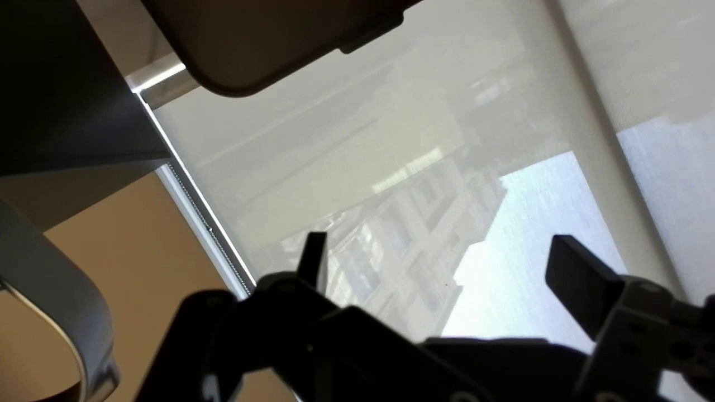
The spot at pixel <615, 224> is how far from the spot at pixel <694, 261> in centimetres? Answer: 15.0
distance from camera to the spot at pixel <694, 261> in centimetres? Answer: 82.2
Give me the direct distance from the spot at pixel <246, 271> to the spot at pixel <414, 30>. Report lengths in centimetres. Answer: 60.6
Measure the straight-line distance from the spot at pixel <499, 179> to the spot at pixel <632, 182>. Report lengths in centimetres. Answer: 28.2
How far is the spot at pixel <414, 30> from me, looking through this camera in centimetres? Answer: 82.1
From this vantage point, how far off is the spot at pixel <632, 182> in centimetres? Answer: 87.3
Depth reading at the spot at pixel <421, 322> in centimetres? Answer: 94.3
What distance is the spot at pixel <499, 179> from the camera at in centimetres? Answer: 87.4
